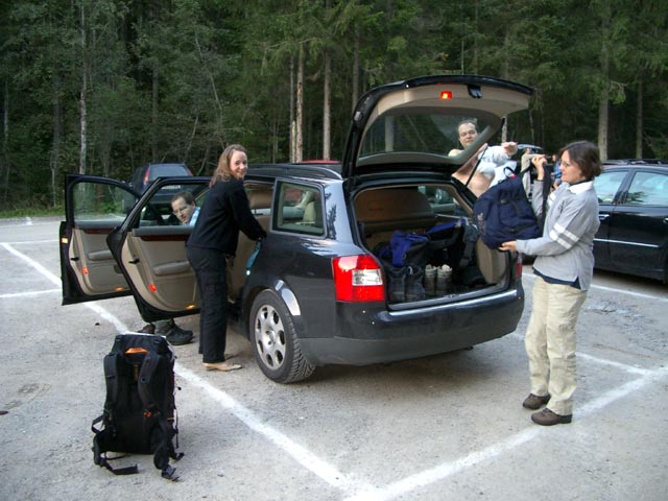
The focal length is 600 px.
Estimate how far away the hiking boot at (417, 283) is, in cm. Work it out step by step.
Endpoints: (415, 266), (417, 300)
True size ≈ 24.4 cm
Size in the image = √((417 − 415)² + (300 − 266)²) = 34 px
Depth = focal length × true size ÷ size in the image = 600 × 24.4 ÷ 34 = 430.6 cm
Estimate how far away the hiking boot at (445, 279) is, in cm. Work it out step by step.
Endpoints: (444, 264), (443, 295)
True size ≈ 24.1 cm
Size in the image = √((444 − 443)² + (295 − 264)²) = 31 px
Depth = focal length × true size ÷ size in the image = 600 × 24.1 ÷ 31 = 466.5 cm
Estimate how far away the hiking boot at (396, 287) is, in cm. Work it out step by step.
Endpoints: (396, 268), (397, 302)
True size ≈ 24.3 cm
Size in the image = √((397 − 396)² + (302 − 268)²) = 34 px
Depth = focal length × true size ÷ size in the image = 600 × 24.3 ÷ 34 = 428.8 cm
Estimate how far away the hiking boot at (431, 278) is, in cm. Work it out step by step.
Endpoints: (431, 264), (429, 295)
True size ≈ 24.1 cm
Size in the image = √((431 − 429)² + (295 − 264)²) = 31 px
Depth = focal length × true size ÷ size in the image = 600 × 24.1 ÷ 31 = 466.5 cm
